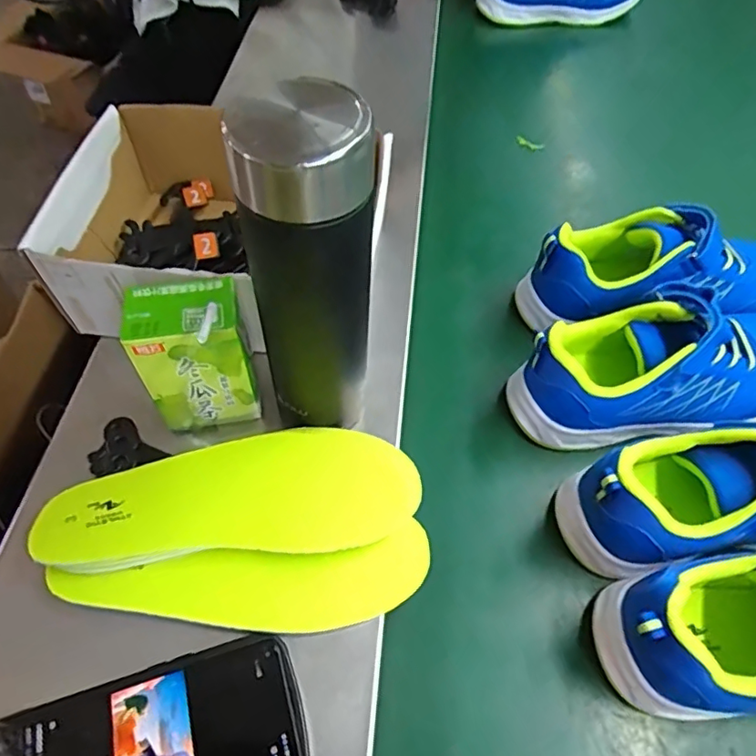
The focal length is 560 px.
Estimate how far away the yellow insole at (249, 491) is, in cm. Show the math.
Endpoints: (36, 516), (421, 481)
Actual size ≈ 24.3 cm
Apparent size = sqrt((421 - 36)^2 + (516 - 481)^2) = 387 px
Distance = focal length * actual size / apparent size = 560 * 24.3 / 387 = 35.2 cm
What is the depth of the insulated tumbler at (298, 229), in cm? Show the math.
Endpoints: (282, 80), (354, 427)
Actual size ≈ 20.4 cm
Apparent size = sqrt((354 - 282)^2 + (427 - 80)^2) = 354 px
Distance = focal length * actual size / apparent size = 560 * 20.4 / 354 = 32.3 cm
